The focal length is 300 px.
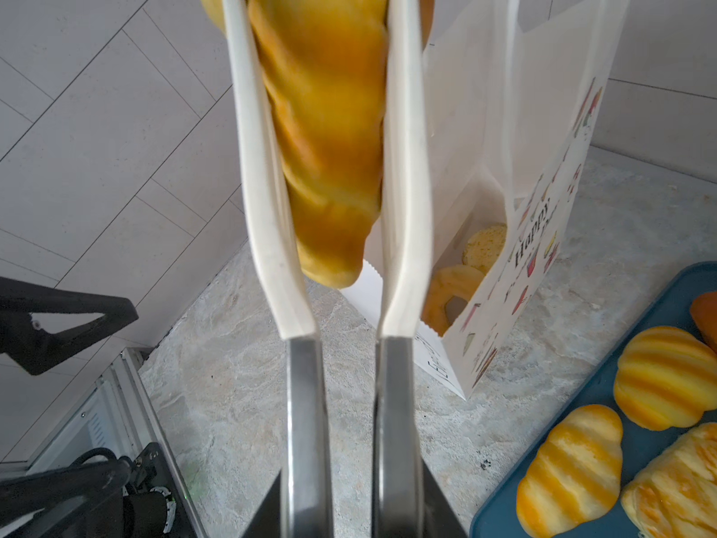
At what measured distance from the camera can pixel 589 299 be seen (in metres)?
0.355

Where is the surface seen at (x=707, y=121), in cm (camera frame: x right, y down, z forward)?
(37.4, -14.7, 35.0)

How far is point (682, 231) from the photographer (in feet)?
1.163

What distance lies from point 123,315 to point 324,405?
196 millimetres

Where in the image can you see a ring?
[449,294]

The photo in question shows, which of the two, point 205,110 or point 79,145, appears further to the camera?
point 205,110

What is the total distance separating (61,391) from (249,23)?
773mm

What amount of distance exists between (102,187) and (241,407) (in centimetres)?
38.8

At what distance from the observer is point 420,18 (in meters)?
0.085

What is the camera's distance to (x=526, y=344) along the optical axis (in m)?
0.357

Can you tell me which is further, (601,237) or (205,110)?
(205,110)

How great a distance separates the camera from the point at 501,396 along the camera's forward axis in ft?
1.125

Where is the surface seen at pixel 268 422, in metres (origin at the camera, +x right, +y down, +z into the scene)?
(-0.132, 0.212, 0.426)

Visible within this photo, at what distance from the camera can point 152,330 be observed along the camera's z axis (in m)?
0.620

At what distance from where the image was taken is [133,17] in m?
0.408

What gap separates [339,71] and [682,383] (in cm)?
36.5

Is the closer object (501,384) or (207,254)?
(501,384)

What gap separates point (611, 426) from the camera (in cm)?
28.0

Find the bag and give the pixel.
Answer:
(538, 162)
